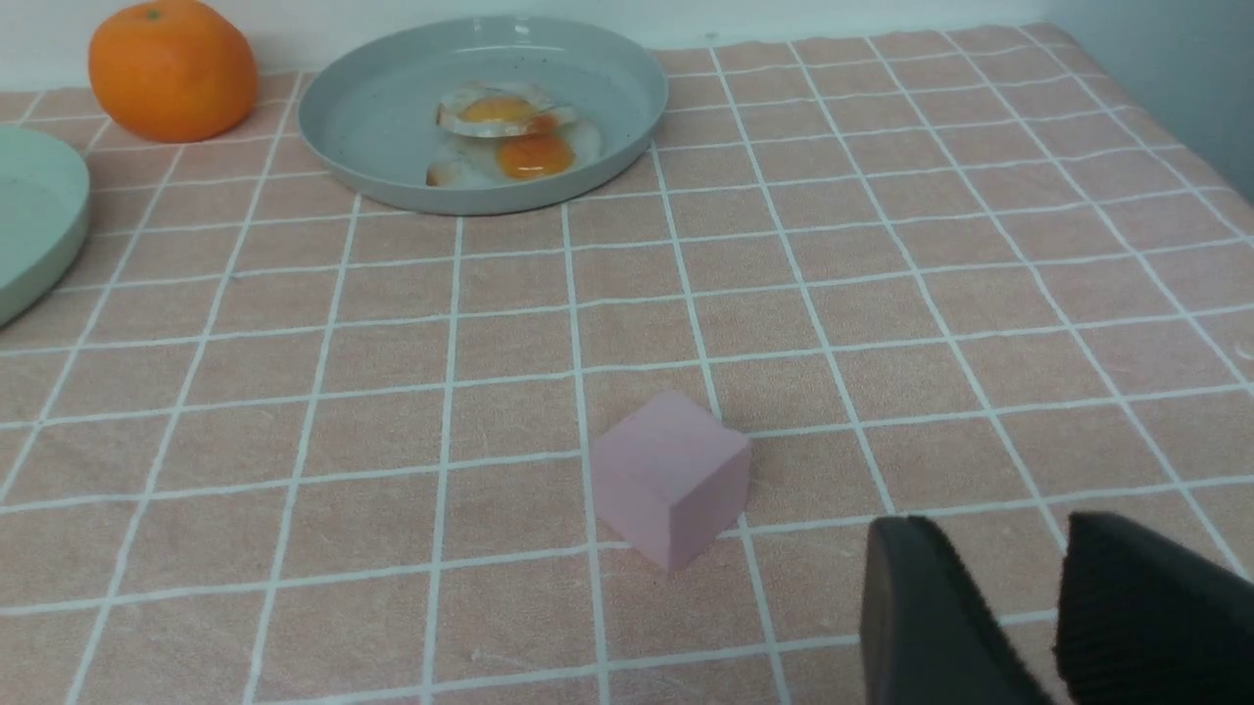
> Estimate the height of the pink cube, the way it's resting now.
3.6cm
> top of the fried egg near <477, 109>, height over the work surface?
2.3cm
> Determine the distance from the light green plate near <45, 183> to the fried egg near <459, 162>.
19.4cm
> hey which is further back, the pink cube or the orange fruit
the orange fruit
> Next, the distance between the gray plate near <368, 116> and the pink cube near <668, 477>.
31.6cm
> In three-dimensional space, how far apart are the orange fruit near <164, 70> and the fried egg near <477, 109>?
15.1cm
